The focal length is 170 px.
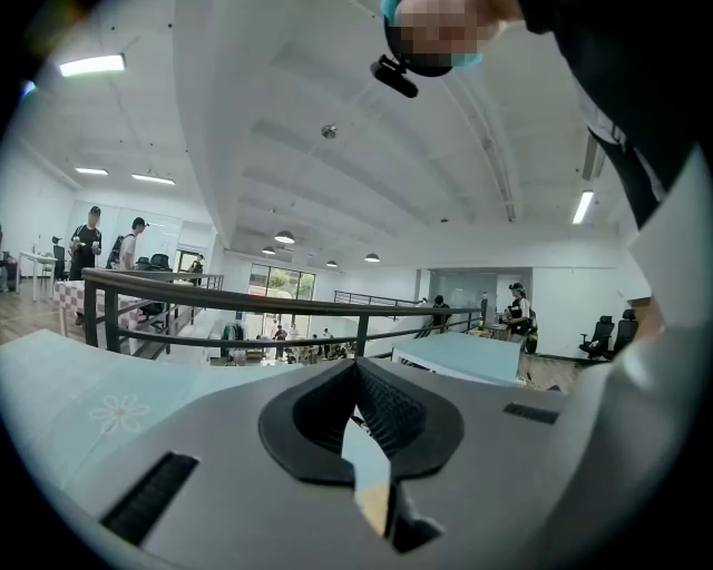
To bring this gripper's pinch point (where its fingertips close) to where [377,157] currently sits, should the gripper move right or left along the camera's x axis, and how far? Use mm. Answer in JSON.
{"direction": "right", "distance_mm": 433}

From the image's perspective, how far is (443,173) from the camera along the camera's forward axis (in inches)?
110.92

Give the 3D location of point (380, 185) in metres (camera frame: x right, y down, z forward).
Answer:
(0.628, -2.223, 3.641)

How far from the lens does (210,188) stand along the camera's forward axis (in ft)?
5.505

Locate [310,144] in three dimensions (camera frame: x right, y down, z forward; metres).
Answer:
(-0.791, -2.460, 2.516)

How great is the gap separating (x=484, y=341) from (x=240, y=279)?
6587 millimetres

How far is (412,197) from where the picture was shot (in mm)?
3940

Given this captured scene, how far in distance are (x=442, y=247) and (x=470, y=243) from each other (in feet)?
2.798

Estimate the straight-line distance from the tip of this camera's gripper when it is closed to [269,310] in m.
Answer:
0.763

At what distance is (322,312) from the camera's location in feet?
3.019

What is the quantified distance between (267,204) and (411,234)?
4.741 meters

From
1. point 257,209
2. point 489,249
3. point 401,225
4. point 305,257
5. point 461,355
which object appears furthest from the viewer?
point 305,257

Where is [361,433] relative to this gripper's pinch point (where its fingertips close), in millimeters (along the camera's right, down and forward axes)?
(11, 324, 213)

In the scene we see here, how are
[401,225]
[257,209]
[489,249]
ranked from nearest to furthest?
1. [489,249]
2. [257,209]
3. [401,225]

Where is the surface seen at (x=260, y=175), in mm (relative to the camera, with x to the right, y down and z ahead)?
(-2202, -2448, 3278)

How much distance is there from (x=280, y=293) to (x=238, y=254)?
6.649 ft

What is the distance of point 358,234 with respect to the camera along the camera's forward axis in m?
6.253

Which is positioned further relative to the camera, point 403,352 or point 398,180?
point 398,180

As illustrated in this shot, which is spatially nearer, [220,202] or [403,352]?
[403,352]

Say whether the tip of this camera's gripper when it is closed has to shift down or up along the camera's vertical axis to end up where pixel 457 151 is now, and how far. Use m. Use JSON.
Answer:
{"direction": "up", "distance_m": 2.226}

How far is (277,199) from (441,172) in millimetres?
4098

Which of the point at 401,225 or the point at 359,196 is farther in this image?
the point at 401,225

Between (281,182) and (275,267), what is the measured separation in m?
3.176

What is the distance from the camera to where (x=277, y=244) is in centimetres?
597.0

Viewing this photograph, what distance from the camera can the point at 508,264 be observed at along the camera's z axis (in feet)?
11.184

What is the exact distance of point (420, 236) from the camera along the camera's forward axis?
5.372 m

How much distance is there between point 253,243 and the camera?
18.176 ft
